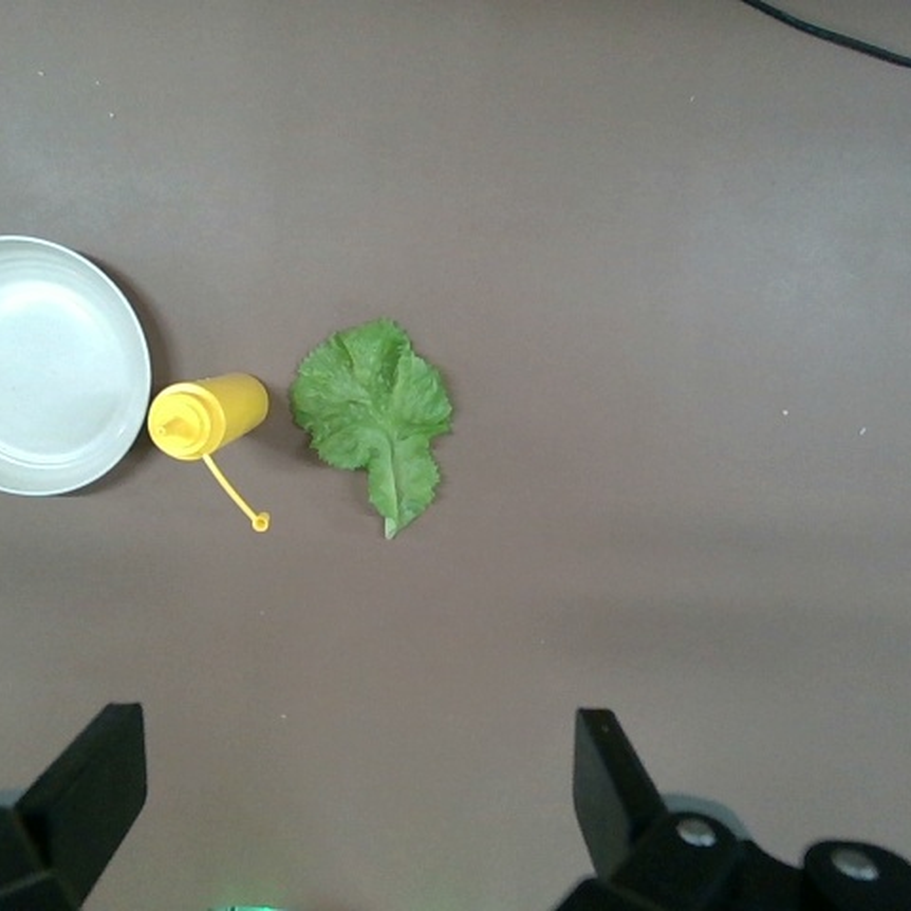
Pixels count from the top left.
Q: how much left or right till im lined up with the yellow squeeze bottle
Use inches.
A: left: 4.4
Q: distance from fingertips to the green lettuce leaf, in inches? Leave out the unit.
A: 16.5
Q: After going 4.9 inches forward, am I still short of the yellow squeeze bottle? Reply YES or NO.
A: YES
